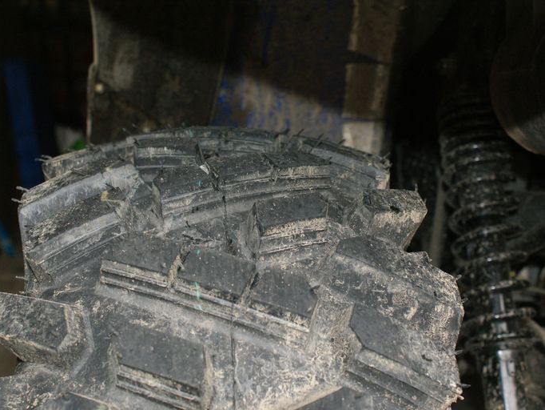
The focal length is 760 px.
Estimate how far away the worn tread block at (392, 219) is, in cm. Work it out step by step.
Opposite edges: (347, 217), (425, 217)
True span ≈ 5.2 cm
Span in pixels = 425 - 347 = 78 px
Depth = focal length · true span / span in pixels = 760 · 5.2 / 78 = 50.7 cm
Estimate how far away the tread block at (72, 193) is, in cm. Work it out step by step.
Opposite edges: (18, 221), (133, 166)
True span ≈ 8.8 cm
Span in pixels = √((133 - 18)² + (221 - 166)²) = 127 px
Depth = focal length · true span / span in pixels = 760 · 8.8 / 127 = 52.7 cm
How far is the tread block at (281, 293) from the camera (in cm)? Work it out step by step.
Opposite edges: (251, 283), (314, 305)
True span ≈ 3.8 cm
Span in pixels = √((314 - 251)² + (305 - 283)²) = 67 px
Depth = focal length · true span / span in pixels = 760 · 3.8 / 67 = 43.1 cm
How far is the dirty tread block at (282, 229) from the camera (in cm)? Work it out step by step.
Opposite edges: (247, 232), (327, 213)
True span ≈ 5.2 cm
Span in pixels = √((327 - 247)² + (232 - 213)²) = 82 px
Depth = focal length · true span / span in pixels = 760 · 5.2 / 82 = 48.2 cm
